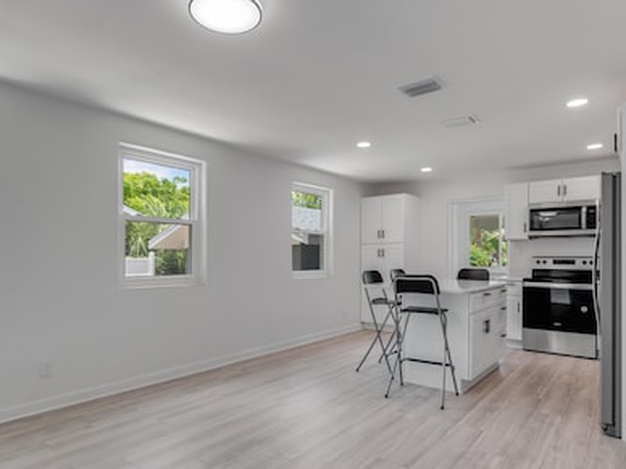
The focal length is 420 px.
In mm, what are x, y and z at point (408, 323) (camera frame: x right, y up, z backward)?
(900, -849, -3927)

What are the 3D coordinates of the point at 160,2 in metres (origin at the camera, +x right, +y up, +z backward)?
(-0.75, 1.12, -2.12)

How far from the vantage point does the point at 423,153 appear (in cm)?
517

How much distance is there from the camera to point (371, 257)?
6777 millimetres

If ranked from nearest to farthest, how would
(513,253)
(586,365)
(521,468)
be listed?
(521,468) → (586,365) → (513,253)

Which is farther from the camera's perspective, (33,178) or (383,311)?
(383,311)

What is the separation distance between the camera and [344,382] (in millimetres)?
3859

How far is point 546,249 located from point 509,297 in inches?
30.5

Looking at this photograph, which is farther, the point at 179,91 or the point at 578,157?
the point at 578,157

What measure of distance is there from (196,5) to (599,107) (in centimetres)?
328

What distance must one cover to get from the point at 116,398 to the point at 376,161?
4.05 m

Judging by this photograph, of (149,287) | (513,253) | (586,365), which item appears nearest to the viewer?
(149,287)

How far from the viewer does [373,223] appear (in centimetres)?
681

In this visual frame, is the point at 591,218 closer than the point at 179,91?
No

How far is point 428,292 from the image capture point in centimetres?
350

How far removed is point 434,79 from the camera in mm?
3056

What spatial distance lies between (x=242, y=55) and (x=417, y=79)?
4.03 ft

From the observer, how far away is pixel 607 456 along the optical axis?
8.01 ft

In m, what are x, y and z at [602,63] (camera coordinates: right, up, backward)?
(1.84, 1.07, -2.81)

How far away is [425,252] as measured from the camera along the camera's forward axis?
6843 millimetres

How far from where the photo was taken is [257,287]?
4.99 m

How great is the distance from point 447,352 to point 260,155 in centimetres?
310

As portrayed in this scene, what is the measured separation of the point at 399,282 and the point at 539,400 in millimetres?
1489
